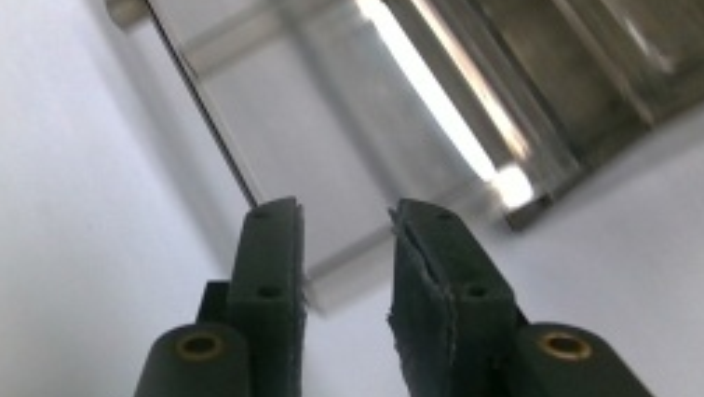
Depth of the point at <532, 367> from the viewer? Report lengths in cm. 6.9
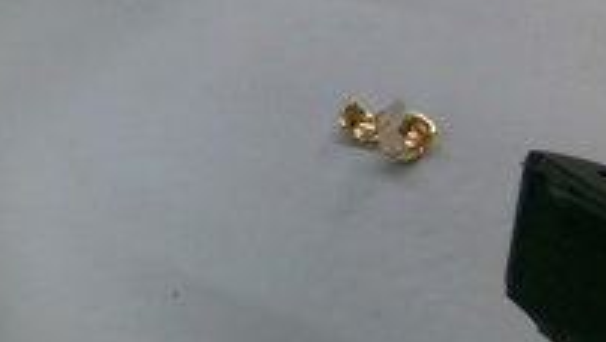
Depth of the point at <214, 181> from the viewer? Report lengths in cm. 17.1
